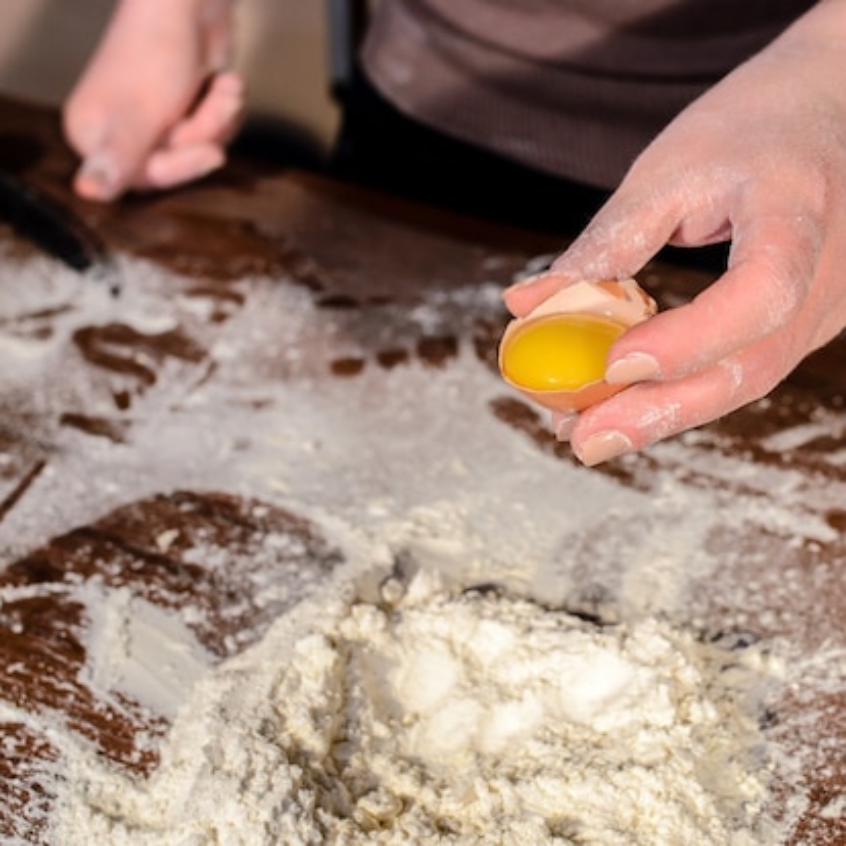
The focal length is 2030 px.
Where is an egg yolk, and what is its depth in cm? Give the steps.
Location: (560, 352)
Edges: (505, 368), (622, 332)
Size in pixels = sqrt((622 - 505)^2 + (368 - 332)^2) = 122 px
Physical size ≈ 3.6 cm
Distance from the camera = focal length * physical size / size in pixels = 2030 * 3.6 / 122 = 59.9 cm
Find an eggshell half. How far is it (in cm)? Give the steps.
Location: (581, 303)
Edges: (526, 395), (630, 278)
Size in pixels = sqrt((630 - 526)^2 + (395 - 278)^2) = 157 px
Physical size ≈ 4.6 cm
Distance from the camera = focal length * physical size / size in pixels = 2030 * 4.6 / 157 = 59.5 cm
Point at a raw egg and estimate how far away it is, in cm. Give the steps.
Location: (571, 342)
Edges: (518, 389), (638, 285)
Size in pixels = sqrt((638 - 518)^2 + (389 - 285)^2) = 159 px
Physical size ≈ 4.7 cm
Distance from the camera = focal length * physical size / size in pixels = 2030 * 4.7 / 159 = 60.0 cm
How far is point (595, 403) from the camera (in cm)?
60.0
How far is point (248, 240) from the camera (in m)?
0.824
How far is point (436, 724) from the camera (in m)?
0.609
